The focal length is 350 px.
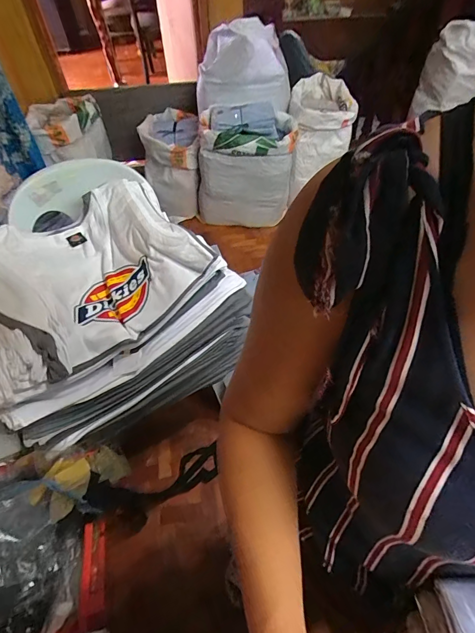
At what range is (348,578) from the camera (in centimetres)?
35.9

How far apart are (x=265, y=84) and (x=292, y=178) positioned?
422 millimetres

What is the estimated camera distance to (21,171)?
154.3 centimetres

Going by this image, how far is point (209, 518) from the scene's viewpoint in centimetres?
112.9

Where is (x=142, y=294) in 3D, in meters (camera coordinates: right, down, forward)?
(-0.205, -0.048, 0.756)

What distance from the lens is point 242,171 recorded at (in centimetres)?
162.1

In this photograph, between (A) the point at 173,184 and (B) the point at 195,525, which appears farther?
(A) the point at 173,184

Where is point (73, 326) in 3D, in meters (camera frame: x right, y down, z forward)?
(-0.323, 0.020, 0.694)

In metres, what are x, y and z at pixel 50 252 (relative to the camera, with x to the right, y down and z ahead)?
(-0.418, -0.143, 0.788)

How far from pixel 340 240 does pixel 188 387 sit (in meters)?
0.797

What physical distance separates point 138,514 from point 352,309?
1.147 m

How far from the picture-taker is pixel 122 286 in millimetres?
779

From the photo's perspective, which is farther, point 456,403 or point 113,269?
point 113,269

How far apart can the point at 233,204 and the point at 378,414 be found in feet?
5.392

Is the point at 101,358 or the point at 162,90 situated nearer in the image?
the point at 101,358

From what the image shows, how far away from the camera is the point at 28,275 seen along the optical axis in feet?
2.386

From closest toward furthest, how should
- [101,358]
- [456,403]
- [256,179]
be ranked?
[456,403] → [101,358] → [256,179]

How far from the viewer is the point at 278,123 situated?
1657 millimetres

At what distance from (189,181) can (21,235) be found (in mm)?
1078

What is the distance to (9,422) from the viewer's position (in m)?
0.619

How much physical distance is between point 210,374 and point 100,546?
453mm

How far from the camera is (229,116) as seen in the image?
154.0cm

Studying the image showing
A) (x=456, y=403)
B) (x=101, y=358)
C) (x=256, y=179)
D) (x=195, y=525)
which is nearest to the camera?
(x=456, y=403)
